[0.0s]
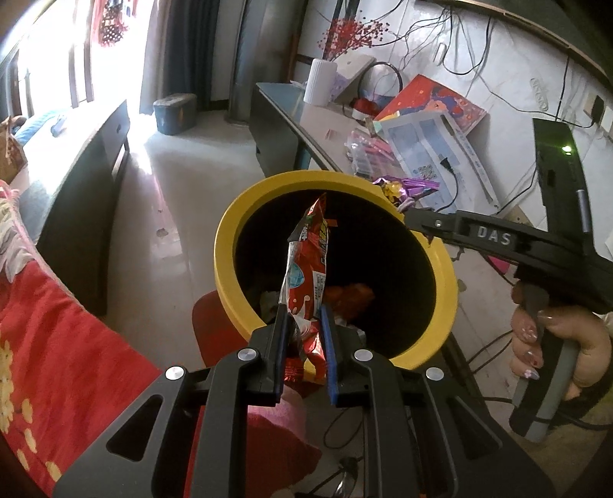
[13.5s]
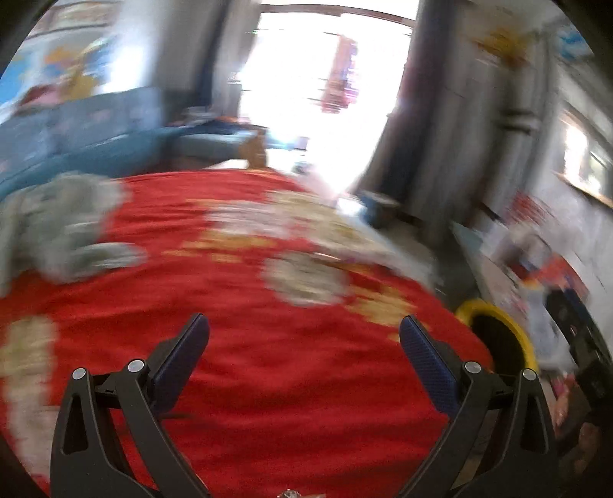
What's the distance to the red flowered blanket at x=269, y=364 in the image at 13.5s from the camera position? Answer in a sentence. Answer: The depth is 0.213 metres.
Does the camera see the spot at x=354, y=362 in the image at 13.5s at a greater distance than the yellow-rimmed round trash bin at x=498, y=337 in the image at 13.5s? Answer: No
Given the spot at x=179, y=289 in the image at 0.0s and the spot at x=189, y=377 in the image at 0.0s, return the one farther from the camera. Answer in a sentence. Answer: The spot at x=179, y=289 in the image at 0.0s is further.
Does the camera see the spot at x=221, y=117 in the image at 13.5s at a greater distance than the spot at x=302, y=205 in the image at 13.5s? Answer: Yes
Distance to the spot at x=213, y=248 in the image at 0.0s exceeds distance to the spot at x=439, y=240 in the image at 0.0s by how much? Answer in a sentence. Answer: It's 0.571 metres deeper.
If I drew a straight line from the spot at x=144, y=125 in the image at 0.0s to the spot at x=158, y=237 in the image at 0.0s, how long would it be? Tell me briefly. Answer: Looks like 1.292 metres.
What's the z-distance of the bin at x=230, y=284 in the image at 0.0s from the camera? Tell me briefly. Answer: Roughly 0.186 metres from the viewpoint.
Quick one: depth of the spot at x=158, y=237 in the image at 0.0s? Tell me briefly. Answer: 0.814 metres.
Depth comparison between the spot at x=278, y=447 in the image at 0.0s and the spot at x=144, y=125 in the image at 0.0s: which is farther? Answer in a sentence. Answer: The spot at x=144, y=125 in the image at 0.0s lies farther out.
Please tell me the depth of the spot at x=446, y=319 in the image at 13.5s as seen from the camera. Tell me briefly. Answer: Maybe 0.316 metres.
